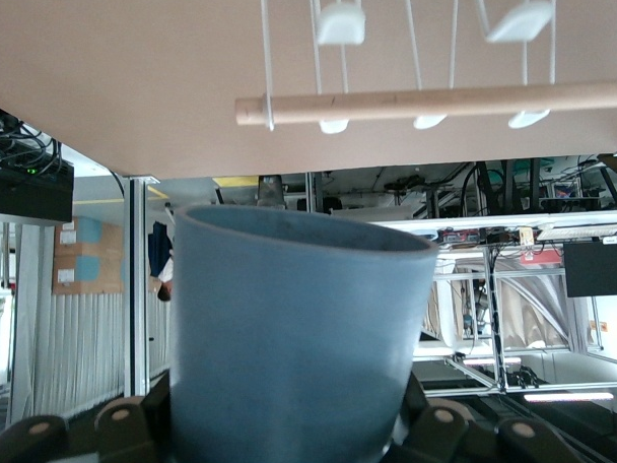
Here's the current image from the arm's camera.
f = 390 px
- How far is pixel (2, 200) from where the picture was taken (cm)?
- 71.4 cm.
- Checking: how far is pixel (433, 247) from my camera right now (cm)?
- 11.5 cm.
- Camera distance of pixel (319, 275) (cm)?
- 9.4 cm.
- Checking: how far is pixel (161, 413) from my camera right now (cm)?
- 12.3 cm.
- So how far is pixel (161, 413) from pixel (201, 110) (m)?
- 0.535 m.
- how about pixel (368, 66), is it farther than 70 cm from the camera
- No.
